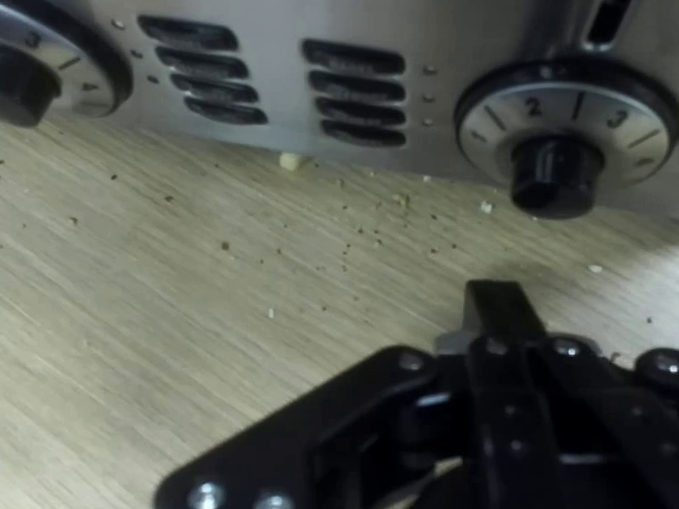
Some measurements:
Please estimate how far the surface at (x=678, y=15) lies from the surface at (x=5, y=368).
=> 19.4 centimeters
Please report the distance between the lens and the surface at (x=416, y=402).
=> 11.5 centimeters
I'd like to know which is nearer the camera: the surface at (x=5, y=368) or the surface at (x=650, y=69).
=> the surface at (x=650, y=69)
